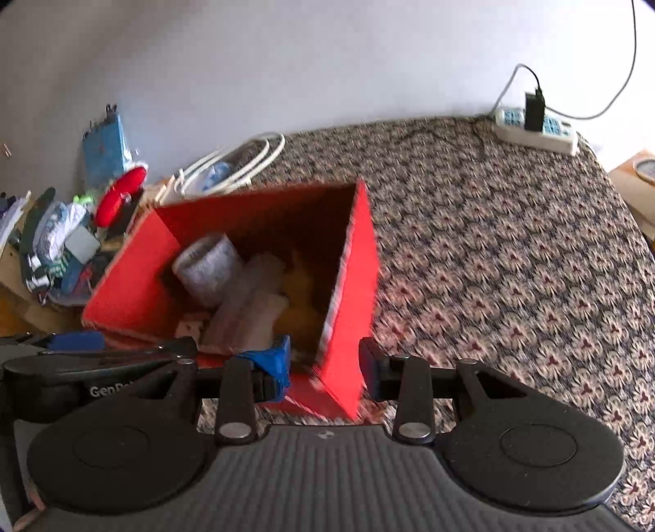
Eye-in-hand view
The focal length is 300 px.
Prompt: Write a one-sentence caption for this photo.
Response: A robot gripper faces an open red box of assorted items on a patterned cloth.

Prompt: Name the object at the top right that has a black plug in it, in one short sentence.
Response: It is a white power strip.

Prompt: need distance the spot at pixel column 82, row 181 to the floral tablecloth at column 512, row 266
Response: 131.9 cm

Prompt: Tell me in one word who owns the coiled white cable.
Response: Unknown

